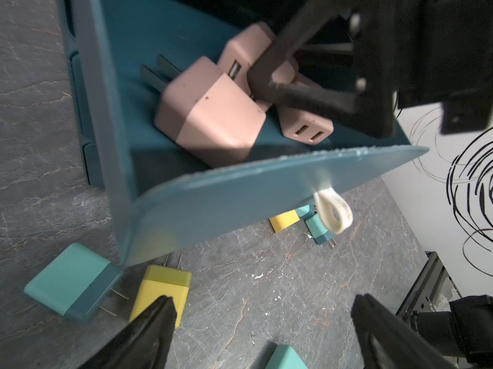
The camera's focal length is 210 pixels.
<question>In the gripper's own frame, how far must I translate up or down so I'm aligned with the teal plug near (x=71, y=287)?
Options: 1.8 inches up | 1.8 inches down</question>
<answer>1.8 inches down</answer>
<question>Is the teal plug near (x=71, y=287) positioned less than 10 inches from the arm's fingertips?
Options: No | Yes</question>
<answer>Yes</answer>
